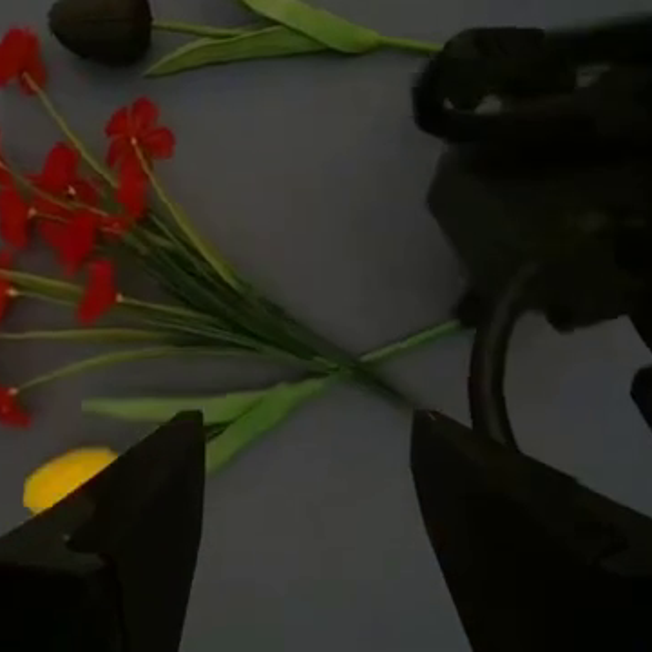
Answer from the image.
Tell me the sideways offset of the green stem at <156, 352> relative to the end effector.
Left 6.0 cm
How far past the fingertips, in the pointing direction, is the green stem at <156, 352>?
Approximately 16.6 cm
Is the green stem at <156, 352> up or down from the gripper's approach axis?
Down
